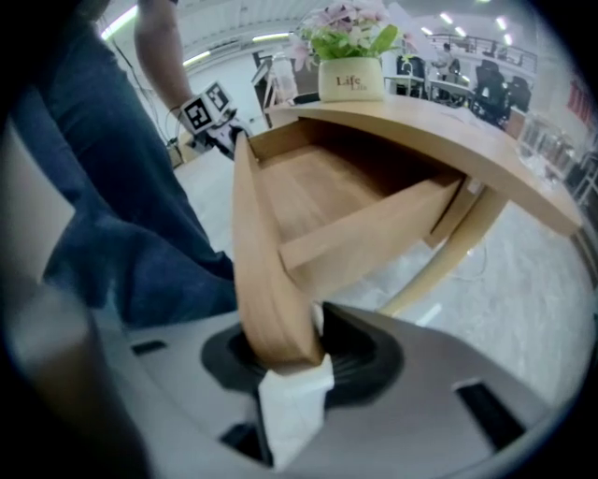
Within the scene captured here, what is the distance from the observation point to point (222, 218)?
827 mm

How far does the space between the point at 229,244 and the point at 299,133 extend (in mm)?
612

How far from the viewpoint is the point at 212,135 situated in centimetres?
22.0

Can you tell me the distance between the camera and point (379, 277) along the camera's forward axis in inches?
17.85

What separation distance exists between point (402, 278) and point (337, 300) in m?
0.248

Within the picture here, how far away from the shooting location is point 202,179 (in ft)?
4.573

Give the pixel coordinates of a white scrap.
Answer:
(290, 412)

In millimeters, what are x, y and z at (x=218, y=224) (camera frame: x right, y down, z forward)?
(-529, -71, 801)

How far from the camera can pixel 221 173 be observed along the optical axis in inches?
51.27

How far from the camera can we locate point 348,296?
0.442 m

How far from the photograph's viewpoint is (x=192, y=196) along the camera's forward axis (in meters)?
1.174

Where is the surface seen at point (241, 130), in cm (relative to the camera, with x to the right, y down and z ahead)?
(-15.0, -26.0, 28.1)

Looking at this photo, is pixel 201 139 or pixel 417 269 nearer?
pixel 201 139

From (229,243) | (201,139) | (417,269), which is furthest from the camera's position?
(229,243)

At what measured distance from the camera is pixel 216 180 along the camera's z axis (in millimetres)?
1239

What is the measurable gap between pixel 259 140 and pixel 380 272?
0.560 meters

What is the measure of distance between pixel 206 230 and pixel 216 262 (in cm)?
59.7
